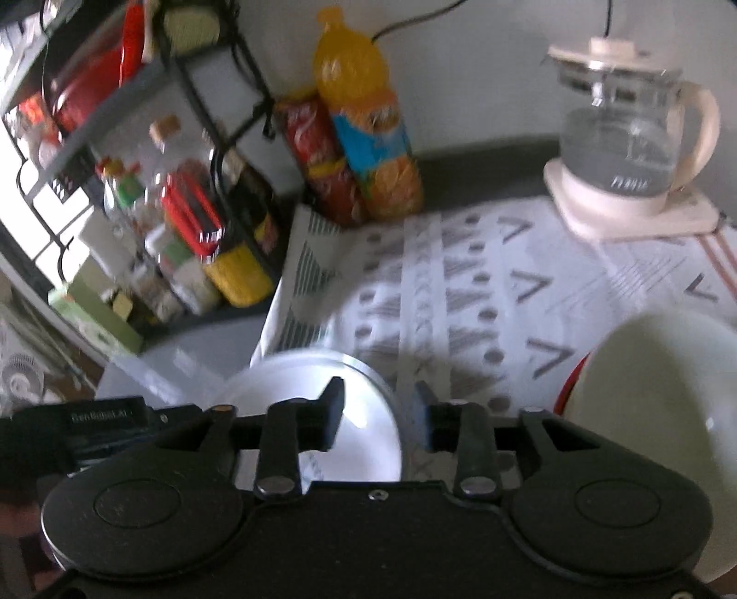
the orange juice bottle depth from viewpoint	35.8 centimetres.
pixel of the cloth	(460, 285)
